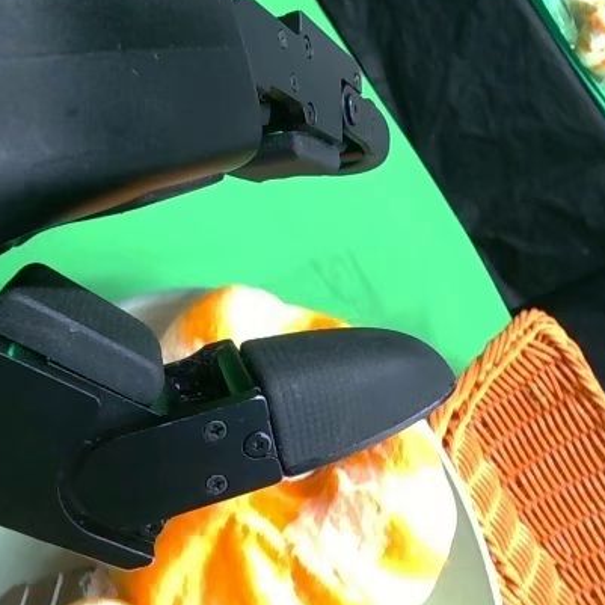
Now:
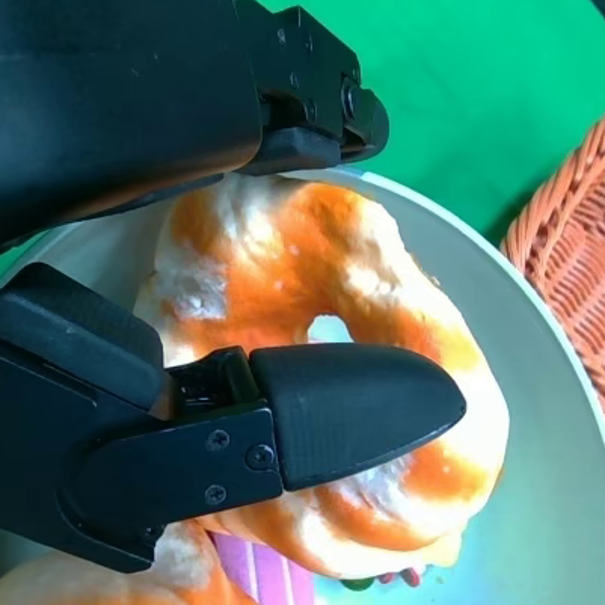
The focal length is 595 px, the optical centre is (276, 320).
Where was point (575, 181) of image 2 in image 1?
[479, 381]
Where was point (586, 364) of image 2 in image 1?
[484, 533]
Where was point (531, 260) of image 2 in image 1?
[447, 436]
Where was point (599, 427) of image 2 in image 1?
[493, 590]
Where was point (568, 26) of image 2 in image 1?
[459, 262]
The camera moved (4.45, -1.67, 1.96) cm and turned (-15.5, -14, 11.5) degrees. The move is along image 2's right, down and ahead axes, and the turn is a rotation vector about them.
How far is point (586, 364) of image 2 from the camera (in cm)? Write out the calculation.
Same point in image 1: (484, 533)
Lens distortion: small
Corrected for the turn = (484, 533) rotated by (15.5, 14, -11.5) degrees = (677, 316)
Disparity in x = 677 - 586 = 91 px
Pixels from centre = 677 - 276 = 401 px
Depth = (focal length * move right - pixels from centre * move ahead) / disparity = (595 * 4.45 - 401 * 1.96) / 91 = (2647.75 - 785.96) / 91 = 1861.79 / 91 = 20.5 cm
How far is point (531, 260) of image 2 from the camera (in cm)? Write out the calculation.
Same point in image 1: (447, 436)
Lens distortion: small
Corrected for the turn = (447, 436) rotated by (15.5, 14, -11.5) degrees = (623, 222)
Disparity in x = 623 - 531 = 92 px
Pixels from centre = 623 - 276 = 347 px
Depth = (focal length * move right - pixels from centre * move ahead) / disparity = (595 * 4.45 - 347 * 1.96) / 92 = (2647.75 - 680.12) / 92 = 1967.63 / 92 = 21.4 cm
